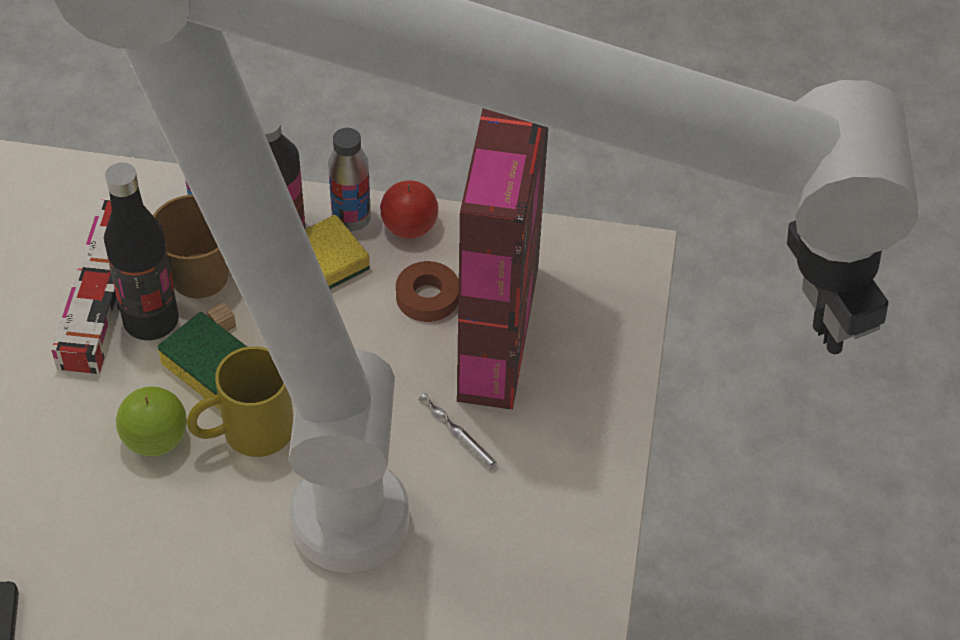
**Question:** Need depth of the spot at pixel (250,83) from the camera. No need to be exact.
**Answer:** About 10 ft.

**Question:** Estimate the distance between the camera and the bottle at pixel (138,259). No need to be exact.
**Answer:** Approximately 6 ft.

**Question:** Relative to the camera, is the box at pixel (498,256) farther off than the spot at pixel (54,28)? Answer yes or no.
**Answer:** No.

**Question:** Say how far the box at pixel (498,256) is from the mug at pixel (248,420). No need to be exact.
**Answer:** Just about 1 ft.

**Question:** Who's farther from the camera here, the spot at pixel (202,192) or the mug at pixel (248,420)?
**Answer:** The more distant is the mug at pixel (248,420).

